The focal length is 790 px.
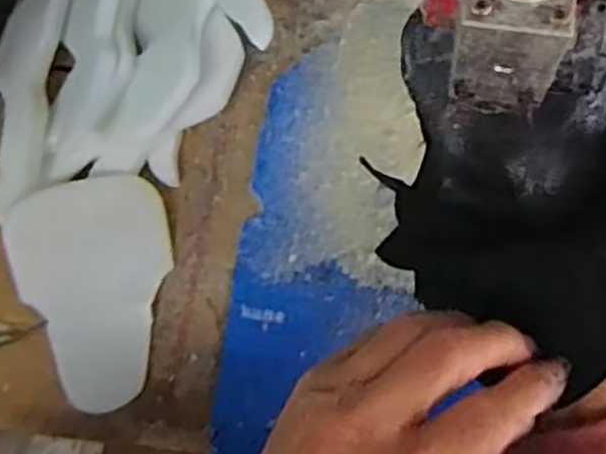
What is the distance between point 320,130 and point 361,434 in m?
0.284

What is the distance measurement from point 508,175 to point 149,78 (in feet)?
0.949

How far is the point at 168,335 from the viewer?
1.749ft

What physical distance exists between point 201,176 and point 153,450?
179 mm

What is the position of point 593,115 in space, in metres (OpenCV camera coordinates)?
(0.126, -0.048, 0.330)

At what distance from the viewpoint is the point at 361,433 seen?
1.011ft

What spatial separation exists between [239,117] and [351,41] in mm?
100

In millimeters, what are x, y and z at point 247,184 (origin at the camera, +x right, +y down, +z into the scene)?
(-38, -31, 553)

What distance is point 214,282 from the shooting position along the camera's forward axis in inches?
21.17

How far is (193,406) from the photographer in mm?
530

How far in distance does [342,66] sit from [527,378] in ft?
1.015

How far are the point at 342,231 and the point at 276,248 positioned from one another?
4.6cm

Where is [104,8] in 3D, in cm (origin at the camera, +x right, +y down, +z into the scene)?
(-13.9, -15.4, 54.8)

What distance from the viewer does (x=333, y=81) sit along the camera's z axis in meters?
0.562

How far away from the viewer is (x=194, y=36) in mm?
532

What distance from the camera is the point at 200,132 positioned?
0.562 meters

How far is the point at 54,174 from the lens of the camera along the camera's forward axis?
1.767ft

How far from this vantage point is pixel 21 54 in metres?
0.558
